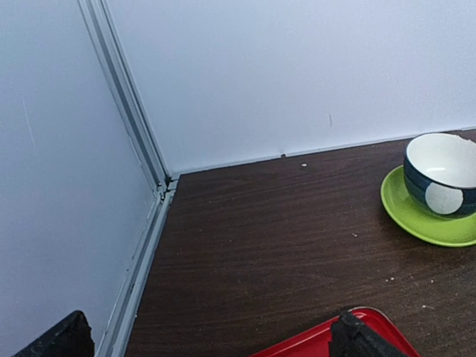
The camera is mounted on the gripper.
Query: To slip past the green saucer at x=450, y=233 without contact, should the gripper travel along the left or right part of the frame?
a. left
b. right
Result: a. left
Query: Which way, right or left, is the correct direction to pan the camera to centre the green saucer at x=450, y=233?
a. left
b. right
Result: b. right
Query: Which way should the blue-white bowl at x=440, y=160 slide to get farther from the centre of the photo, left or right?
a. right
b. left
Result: a. right
